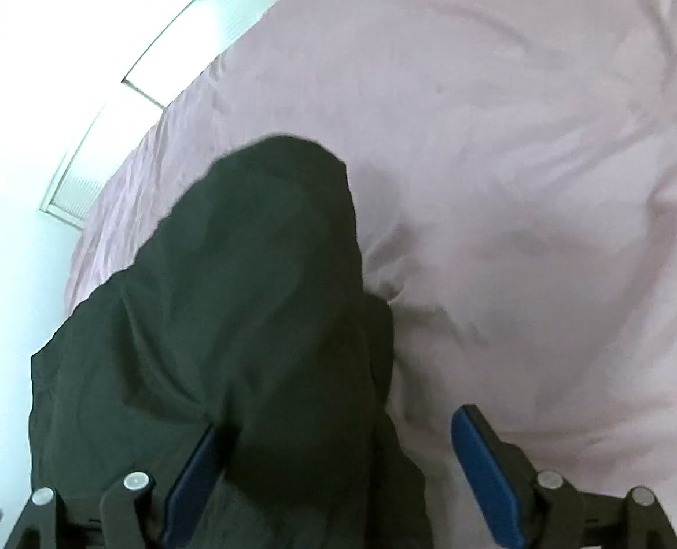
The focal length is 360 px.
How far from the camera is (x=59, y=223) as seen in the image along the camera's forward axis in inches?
56.17

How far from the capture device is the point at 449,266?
0.23 metres

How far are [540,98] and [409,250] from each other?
6.71 inches

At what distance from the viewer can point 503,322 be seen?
18.8 centimetres

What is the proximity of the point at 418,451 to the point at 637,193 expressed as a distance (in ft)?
0.69

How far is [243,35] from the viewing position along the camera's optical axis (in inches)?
33.17

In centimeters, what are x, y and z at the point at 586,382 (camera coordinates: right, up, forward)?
(12.6, -5.1, 14.2)

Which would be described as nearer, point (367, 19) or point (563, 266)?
point (563, 266)

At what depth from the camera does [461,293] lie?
0.697 feet

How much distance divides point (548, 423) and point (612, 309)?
71mm

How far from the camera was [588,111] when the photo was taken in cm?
19.7

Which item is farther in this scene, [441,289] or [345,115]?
[345,115]

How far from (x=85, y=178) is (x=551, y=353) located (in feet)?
6.12

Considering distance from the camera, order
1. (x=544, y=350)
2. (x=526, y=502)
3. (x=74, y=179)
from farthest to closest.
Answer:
(x=74, y=179) > (x=544, y=350) > (x=526, y=502)

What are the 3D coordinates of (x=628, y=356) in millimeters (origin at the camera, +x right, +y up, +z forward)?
(147, -37, 132)

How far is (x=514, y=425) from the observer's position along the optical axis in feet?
0.53

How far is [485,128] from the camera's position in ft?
0.83

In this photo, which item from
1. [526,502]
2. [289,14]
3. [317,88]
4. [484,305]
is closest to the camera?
[526,502]

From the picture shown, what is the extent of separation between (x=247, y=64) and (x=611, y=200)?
0.79 metres

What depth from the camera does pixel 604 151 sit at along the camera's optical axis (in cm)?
18.1

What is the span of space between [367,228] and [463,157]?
0.10m

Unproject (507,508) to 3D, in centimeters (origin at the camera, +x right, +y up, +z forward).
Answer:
(4.0, -5.4, 6.3)

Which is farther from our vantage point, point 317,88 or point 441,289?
point 317,88
